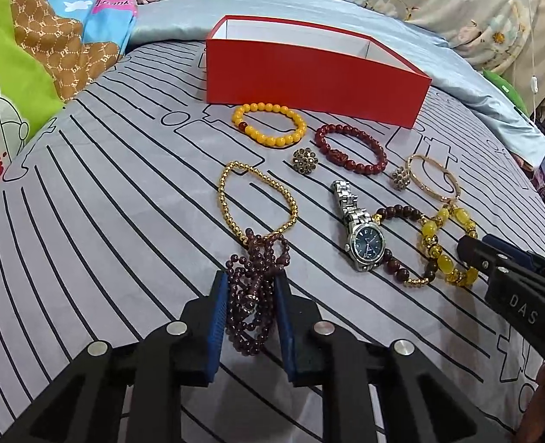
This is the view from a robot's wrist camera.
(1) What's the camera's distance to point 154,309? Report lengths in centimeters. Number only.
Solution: 11.3
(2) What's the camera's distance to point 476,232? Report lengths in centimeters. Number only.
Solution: 17.2
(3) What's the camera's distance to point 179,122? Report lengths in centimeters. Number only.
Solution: 20.4
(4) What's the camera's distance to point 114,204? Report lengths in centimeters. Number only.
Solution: 14.5
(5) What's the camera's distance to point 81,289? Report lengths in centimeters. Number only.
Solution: 10.9
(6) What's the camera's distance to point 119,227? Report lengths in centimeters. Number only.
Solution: 13.6
